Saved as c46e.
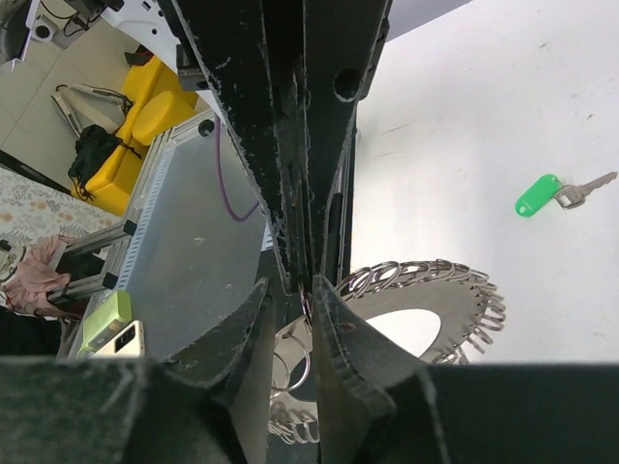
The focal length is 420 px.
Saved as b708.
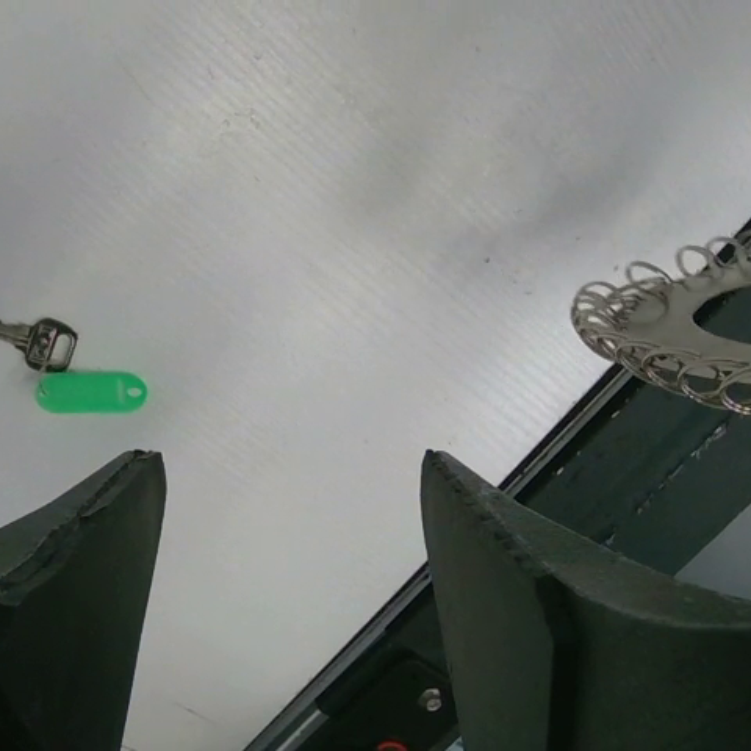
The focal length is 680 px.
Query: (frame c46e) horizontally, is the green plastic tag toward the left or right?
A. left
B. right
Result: B.
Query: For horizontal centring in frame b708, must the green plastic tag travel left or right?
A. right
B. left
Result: A.
